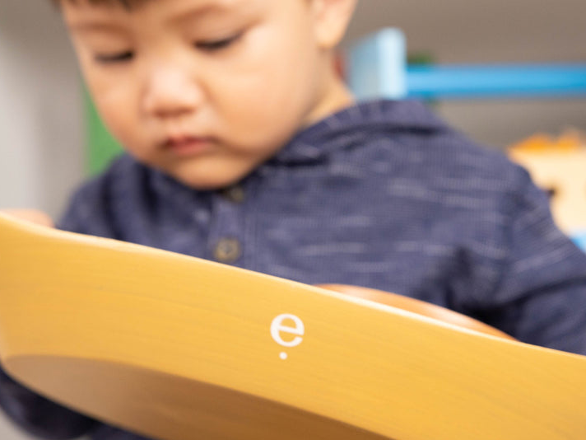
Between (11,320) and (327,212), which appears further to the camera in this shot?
(327,212)

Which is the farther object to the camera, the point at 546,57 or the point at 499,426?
the point at 546,57

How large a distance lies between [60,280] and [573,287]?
368 millimetres

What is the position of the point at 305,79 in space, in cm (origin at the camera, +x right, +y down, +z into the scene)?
(1, -9, 68)

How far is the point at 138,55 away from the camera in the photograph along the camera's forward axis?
0.64 metres

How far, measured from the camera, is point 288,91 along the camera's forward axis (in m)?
0.67

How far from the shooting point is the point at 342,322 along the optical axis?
40cm

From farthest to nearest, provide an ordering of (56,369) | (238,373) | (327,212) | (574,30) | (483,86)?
(574,30), (483,86), (327,212), (56,369), (238,373)

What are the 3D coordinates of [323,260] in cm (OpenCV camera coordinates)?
(2, 3, 68)

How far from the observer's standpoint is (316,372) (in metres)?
0.40

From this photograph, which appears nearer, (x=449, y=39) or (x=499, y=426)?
(x=499, y=426)

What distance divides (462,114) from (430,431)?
834mm

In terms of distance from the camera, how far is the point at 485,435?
421mm

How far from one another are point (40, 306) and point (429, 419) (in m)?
0.16

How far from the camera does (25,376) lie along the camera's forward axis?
53cm

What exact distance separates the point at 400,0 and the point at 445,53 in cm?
16

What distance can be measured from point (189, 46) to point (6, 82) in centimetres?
41

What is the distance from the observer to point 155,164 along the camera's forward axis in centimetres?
68

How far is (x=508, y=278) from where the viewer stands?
26.9 inches

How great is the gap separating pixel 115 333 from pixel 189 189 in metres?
0.32

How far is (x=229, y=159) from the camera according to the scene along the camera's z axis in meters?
0.68

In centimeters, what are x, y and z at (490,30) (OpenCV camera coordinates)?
(21, -21, 120)

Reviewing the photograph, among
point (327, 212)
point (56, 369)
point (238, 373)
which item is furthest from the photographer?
point (327, 212)
